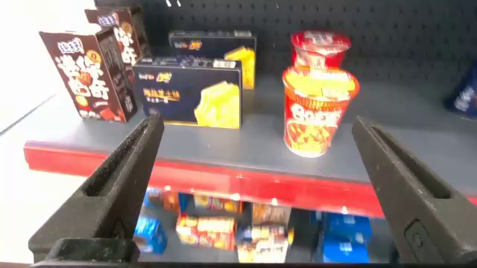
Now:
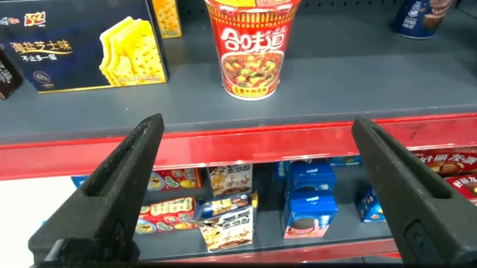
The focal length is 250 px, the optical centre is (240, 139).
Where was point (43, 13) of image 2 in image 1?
[170, 74]
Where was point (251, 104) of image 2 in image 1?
[305, 159]
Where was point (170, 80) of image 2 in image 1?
[242, 127]
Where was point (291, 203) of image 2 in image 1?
[324, 247]
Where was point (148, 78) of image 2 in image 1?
[227, 124]
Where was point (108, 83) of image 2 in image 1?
[196, 123]
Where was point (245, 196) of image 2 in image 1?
[282, 231]
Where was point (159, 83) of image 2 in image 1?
[233, 129]
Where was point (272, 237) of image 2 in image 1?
out of view
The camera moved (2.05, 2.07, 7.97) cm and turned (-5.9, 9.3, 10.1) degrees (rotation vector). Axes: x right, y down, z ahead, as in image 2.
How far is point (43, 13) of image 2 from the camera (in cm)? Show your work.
Same point in image 1: (170, 74)
Lens distortion: small
Without the rotation = (170, 74) rotated by (5.9, -9.3, -10.1) degrees = (107, 59)
Parallax in x = 107 - 43 = 64 px
Pixels from centre = 107 - 240 = -133 px
Depth = (focal length · move right - pixels from centre · move ahead) / parallax = (250 · 2.05 - (-133) · 7.97) / 64 = (512.5 - (-1060.01)) / 64 = 1572.51 / 64 = 24.6 cm
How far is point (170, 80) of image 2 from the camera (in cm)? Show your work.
Same point in image 1: (242, 127)
Lens distortion: small
Without the rotation = (242, 127) rotated by (5.9, -9.3, -10.1) degrees = (197, 104)
Parallax in x = 197 - 170 = 27 px
Pixels from centre = 197 - 240 = -43 px
Depth = (focal length · move right - pixels from centre · move ahead) / parallax = (250 · 2.05 - (-43) · 7.97) / 27 = (512.5 - (-342.71)) / 27 = 855.21 / 27 = 31.7 cm
